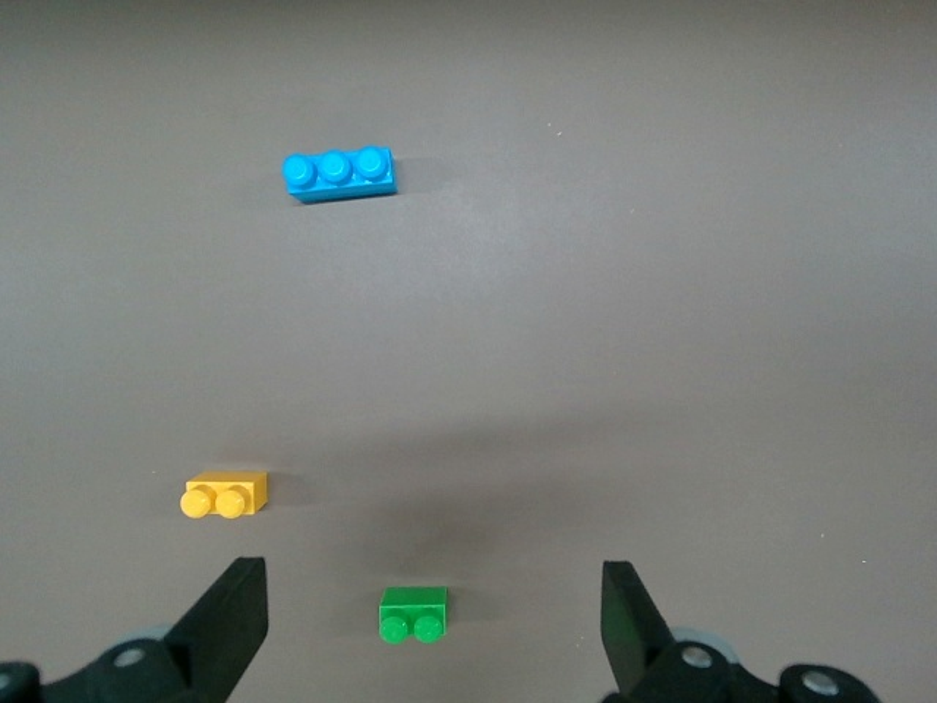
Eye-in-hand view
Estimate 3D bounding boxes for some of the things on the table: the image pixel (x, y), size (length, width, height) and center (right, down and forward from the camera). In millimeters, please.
- blue toy brick: [368, 170], [94, 37, 53], [-112, -156, 515] mm
- yellow toy brick: [226, 494], [63, 31, 54], [-226, 133, 531] mm
- green toy brick: [420, 612], [60, 29, 54], [-52, 251, 543] mm

